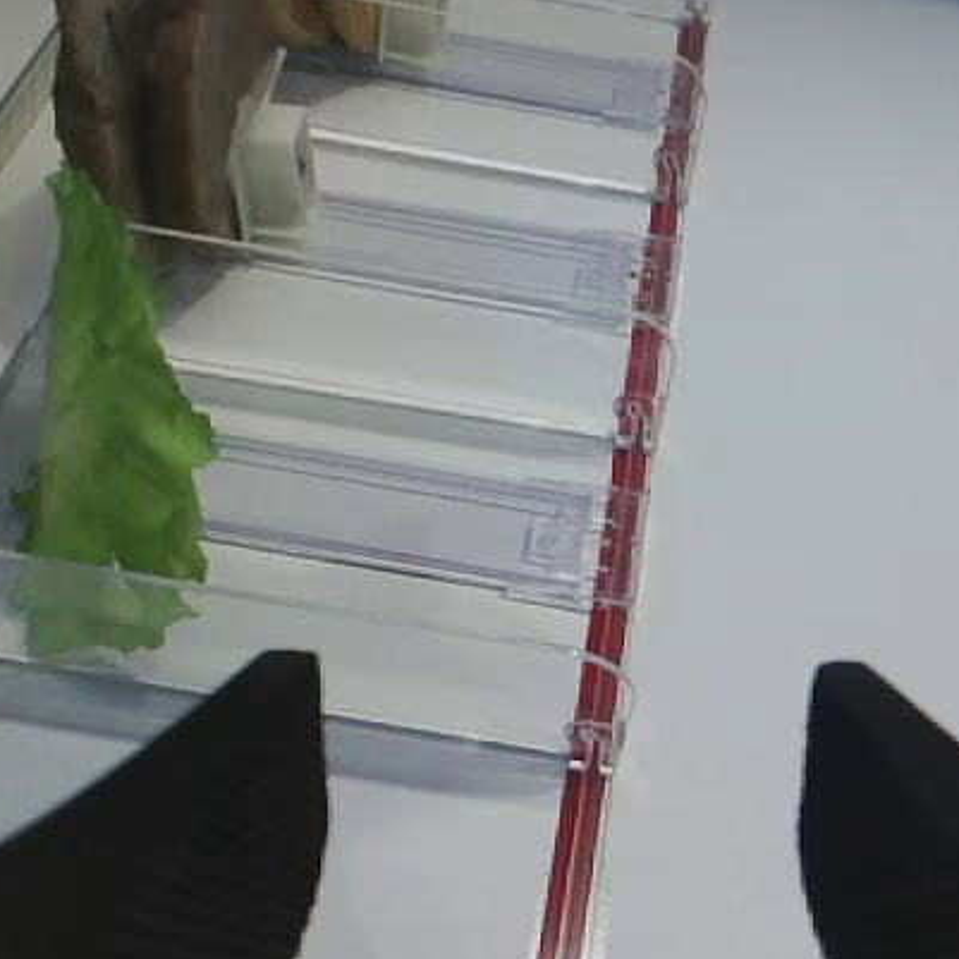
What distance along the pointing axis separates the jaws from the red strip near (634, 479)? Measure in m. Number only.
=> 0.223
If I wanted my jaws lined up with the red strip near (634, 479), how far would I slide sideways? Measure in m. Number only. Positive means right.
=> +0.018
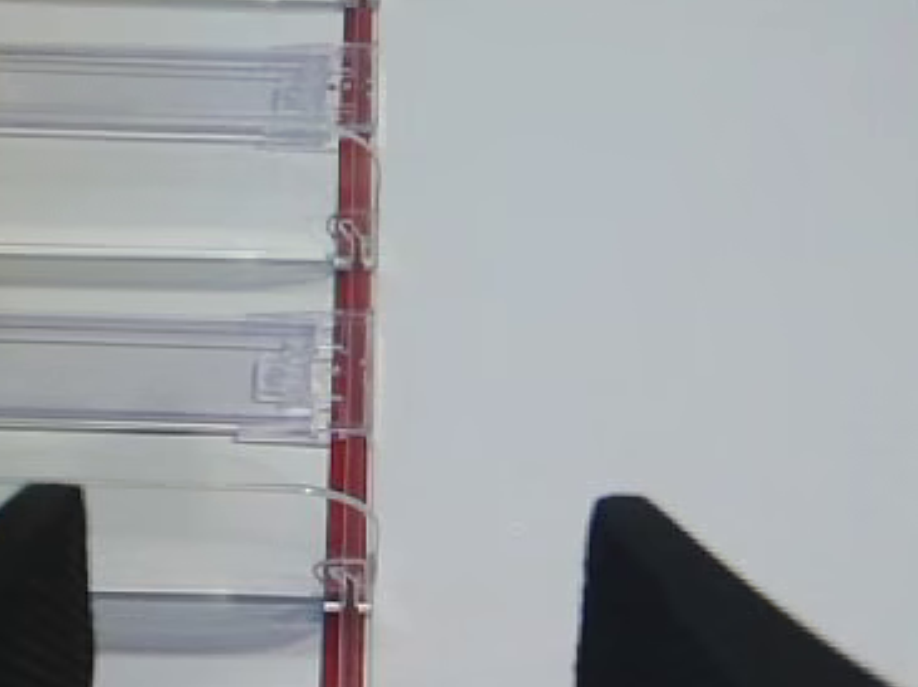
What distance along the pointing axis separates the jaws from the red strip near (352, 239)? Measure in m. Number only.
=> 0.242
